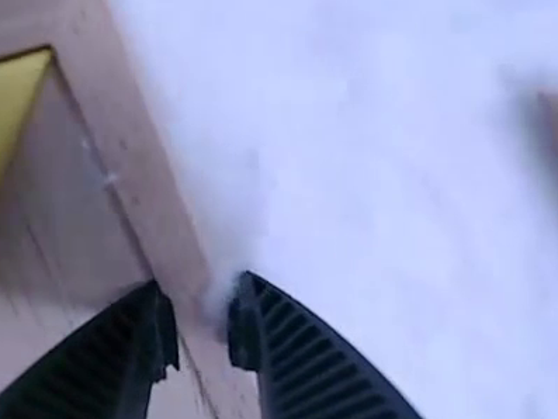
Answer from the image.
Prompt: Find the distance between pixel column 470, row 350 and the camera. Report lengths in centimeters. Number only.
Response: 14

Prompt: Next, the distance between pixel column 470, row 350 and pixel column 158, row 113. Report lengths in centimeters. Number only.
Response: 8

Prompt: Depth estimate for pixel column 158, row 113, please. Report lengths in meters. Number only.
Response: 0.11

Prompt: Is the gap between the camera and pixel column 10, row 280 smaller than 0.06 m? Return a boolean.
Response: false

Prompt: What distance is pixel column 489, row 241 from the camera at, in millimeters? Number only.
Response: 128

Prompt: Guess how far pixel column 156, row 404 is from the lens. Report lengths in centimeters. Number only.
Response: 15

